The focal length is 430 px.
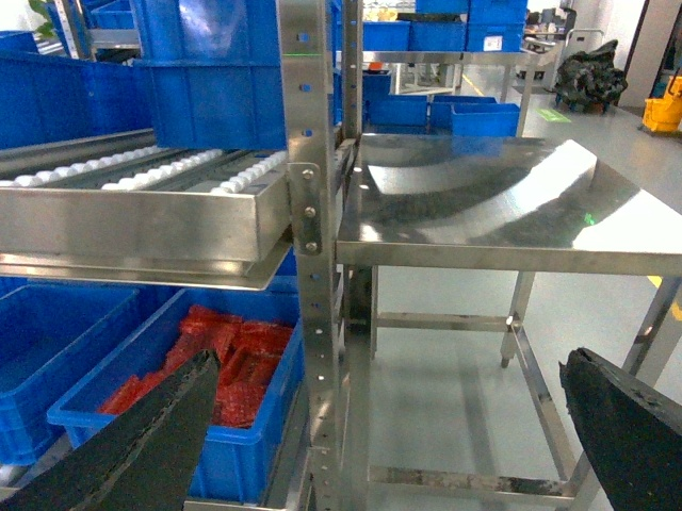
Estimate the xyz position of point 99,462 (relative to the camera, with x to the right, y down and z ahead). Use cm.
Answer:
(-3.7, 3.0, 6.4)

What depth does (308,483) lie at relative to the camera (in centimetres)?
82.3

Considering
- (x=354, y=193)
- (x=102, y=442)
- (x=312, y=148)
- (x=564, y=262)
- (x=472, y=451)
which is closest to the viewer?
(x=102, y=442)

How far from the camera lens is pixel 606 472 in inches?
3.43

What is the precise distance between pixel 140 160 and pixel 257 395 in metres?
0.494

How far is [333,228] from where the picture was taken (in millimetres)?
577

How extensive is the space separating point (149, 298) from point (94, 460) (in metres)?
1.191

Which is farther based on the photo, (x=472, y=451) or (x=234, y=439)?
(x=472, y=451)

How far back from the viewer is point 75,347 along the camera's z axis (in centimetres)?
86.5

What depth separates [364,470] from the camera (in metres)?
0.928

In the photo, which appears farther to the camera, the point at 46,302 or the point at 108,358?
the point at 46,302

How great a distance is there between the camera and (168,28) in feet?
2.631

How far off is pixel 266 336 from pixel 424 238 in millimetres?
544

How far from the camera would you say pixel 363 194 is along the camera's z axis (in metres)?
0.757

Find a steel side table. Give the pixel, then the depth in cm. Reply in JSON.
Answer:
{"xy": [501, 208], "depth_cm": 70.5}

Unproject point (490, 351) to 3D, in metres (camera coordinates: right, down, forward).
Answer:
(0.523, 0.327, 1.570)

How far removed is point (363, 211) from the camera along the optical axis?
69.5 cm
